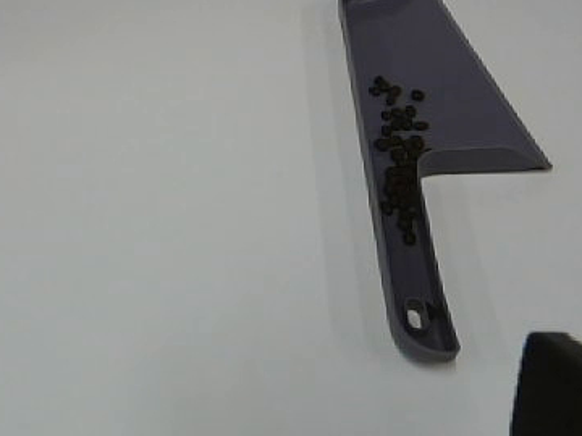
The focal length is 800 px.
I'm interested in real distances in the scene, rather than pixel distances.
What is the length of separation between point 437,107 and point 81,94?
247 millimetres

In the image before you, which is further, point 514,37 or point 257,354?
point 514,37

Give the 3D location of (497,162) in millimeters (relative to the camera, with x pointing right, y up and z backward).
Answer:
(130, 36, -516)

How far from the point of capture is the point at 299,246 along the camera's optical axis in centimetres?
46.6

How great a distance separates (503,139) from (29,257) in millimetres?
308

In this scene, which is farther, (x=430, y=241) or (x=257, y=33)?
(x=257, y=33)

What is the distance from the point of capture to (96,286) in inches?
17.43

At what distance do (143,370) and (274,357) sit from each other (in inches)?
2.66

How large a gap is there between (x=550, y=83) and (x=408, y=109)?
10.2cm

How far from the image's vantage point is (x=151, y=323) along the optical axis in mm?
428

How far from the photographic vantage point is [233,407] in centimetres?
39.8

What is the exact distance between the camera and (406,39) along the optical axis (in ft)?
1.972

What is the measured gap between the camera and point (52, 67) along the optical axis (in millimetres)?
567

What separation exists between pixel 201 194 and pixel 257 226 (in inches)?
1.70

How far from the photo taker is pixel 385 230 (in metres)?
0.475

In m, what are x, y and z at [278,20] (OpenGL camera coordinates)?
(-0.009, 0.152, -0.606)

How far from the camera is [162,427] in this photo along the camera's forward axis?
15.37 inches

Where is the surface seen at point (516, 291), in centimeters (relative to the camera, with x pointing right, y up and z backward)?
(12.3, -4.0, -45.1)

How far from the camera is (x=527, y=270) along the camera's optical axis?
1.510 ft

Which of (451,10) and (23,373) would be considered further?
(451,10)

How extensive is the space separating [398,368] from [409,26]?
11.77 inches
